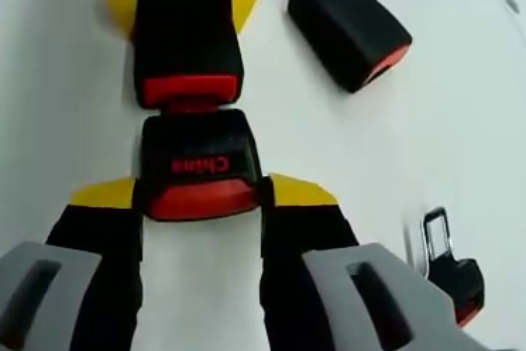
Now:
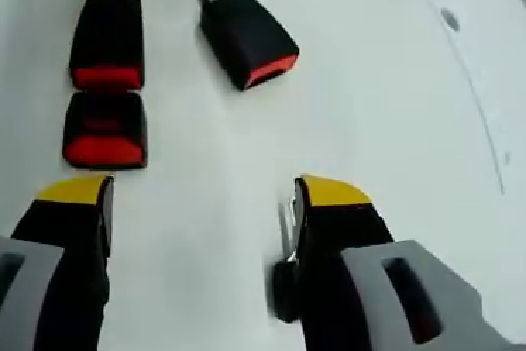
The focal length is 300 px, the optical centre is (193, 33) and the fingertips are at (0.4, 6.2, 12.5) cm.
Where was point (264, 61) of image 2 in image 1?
[381, 55]
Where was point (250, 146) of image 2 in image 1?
[370, 160]
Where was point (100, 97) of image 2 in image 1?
[185, 119]
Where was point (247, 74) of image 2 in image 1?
[366, 72]
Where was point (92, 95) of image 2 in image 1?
[170, 116]
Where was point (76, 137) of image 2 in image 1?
[163, 183]
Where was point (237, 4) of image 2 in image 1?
out of view
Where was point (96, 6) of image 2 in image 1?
out of view
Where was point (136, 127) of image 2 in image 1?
[247, 157]
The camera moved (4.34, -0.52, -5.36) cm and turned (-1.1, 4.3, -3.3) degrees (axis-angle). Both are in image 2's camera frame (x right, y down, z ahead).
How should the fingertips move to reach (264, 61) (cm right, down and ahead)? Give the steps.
In image 1: (381, 55)
Lens distortion: too large to triangulate
Depth ≈ 20.3 cm
Right of the camera = (x - centre x) × depth / focal length = (264 - 193) × 20.3 / 300 = 4.8 cm
Down from the camera = (y - centre y) × depth / focal length = (61 - 33) × 20.3 / 300 = 1.9 cm
Offset = (right, down, depth) - fingertips = (4.8, 1.9, 20.3) - (0.4, 6.2, 12.5) = (4.4, -4.3, 7.8) cm
Between the fingers? no
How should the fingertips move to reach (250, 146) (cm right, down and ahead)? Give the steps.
In image 1: (370, 160)
Lens distortion: too large to triangulate
Depth ≈ 19.5 cm
Right of the camera ≈ 4.0 cm
Down from the camera ≈ 7.9 cm
Offset = (right, down, depth) - fingertips = (4.0, 7.9, 19.5) - (0.4, 6.2, 12.5) = (3.6, 1.7, 7.0) cm
Between the fingers? no
